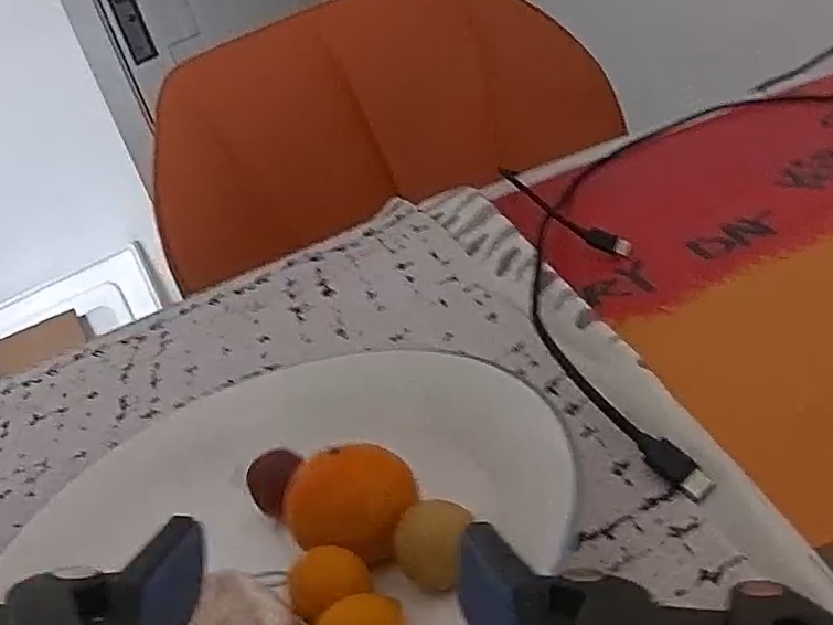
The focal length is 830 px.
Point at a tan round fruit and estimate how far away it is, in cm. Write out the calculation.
Pixel: (428, 536)
Edge pixels: (419, 586), (440, 500)
Apparent span = sqrt((440 - 419)^2 + (586 - 500)^2) = 89 px
True span: about 2.6 cm
Distance from the camera = focal length * true span / apparent span = 830 * 2.6 / 89 = 24.2 cm
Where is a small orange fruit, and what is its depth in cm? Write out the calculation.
Pixel: (324, 575)
Edge pixels: (290, 599), (361, 559)
Apparent span = sqrt((361 - 290)^2 + (599 - 559)^2) = 81 px
True span: about 2.4 cm
Distance from the camera = focal length * true span / apparent span = 830 * 2.4 / 81 = 24.6 cm
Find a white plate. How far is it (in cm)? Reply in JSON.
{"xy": [478, 436], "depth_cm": 25.9}
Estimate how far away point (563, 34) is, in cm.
77.2
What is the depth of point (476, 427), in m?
0.262
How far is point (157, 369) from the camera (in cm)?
47.6
